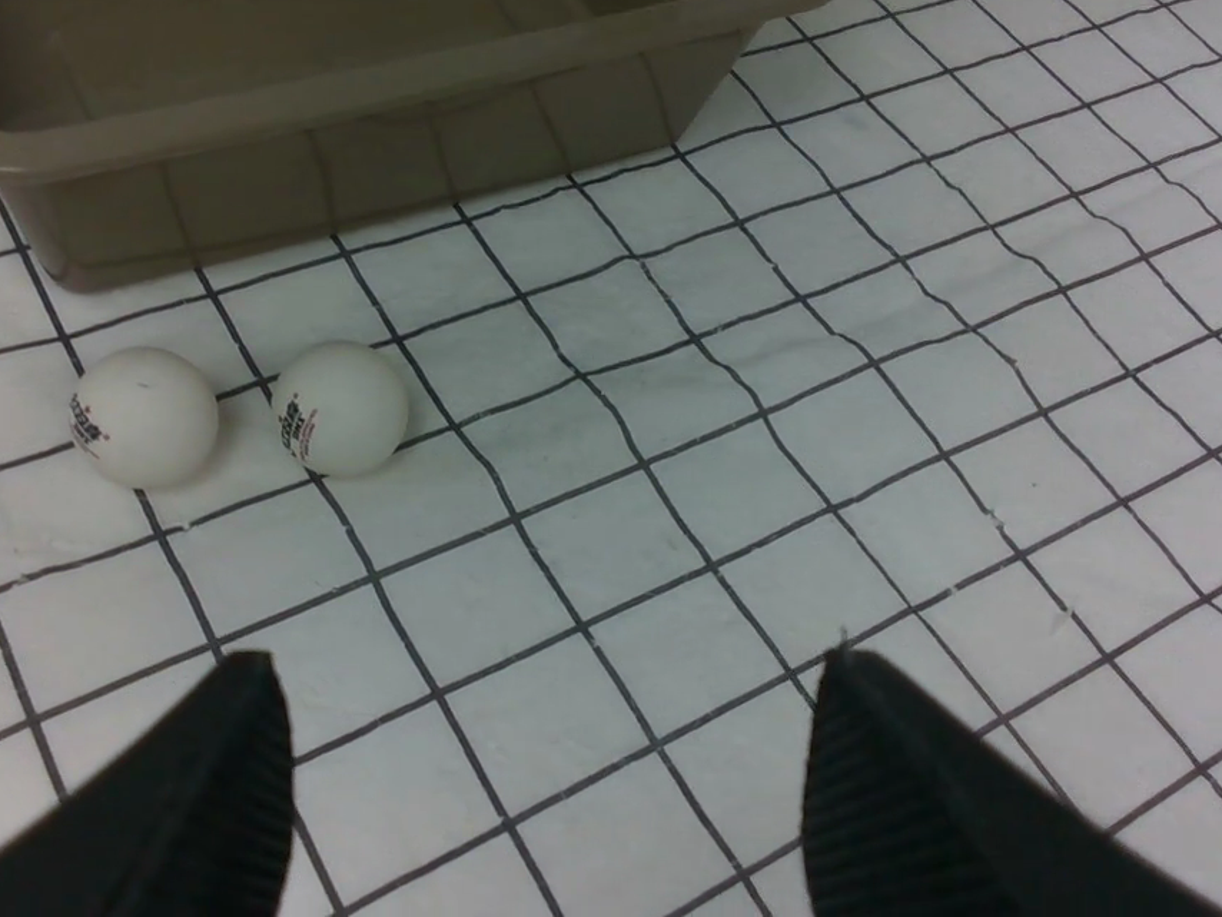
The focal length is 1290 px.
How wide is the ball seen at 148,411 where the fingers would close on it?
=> 3.9 cm
